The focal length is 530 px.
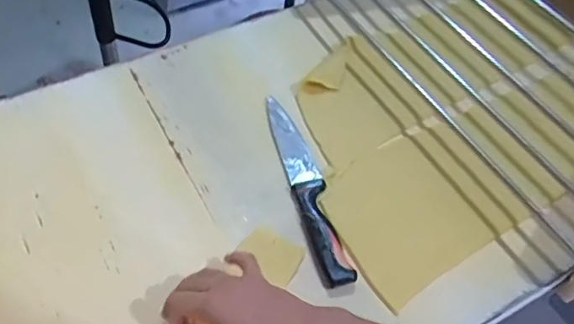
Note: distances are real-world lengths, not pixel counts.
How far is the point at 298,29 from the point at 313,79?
119 millimetres

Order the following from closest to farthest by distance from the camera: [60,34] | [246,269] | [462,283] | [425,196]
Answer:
1. [246,269]
2. [462,283]
3. [425,196]
4. [60,34]

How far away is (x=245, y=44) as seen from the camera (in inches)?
28.95

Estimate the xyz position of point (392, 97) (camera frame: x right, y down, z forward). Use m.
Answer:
(0.138, -0.084, 0.706)

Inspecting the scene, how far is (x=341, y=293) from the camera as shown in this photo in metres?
0.542

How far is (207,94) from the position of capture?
690 millimetres

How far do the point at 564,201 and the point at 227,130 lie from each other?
0.405 m

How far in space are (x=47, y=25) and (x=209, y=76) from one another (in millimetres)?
1668

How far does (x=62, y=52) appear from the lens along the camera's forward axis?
6.880ft

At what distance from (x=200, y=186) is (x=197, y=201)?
20 millimetres

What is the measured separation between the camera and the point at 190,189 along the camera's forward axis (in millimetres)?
595

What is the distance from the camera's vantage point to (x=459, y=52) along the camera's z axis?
2.438 ft

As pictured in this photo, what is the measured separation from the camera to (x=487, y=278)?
0.574m

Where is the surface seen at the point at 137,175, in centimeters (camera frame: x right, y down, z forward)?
(-17.1, 1.5, 59.5)

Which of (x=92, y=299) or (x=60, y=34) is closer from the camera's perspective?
(x=92, y=299)

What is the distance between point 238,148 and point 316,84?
5.49 inches

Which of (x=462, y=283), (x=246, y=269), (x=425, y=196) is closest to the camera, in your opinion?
(x=246, y=269)

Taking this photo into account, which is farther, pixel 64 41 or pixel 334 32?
pixel 64 41

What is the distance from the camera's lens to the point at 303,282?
1.807 ft

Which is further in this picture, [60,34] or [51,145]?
[60,34]

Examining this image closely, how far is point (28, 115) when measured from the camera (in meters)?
0.634

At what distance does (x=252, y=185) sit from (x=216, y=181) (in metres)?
0.042

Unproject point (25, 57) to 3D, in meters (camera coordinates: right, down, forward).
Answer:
(-1.093, -0.439, 2.153)
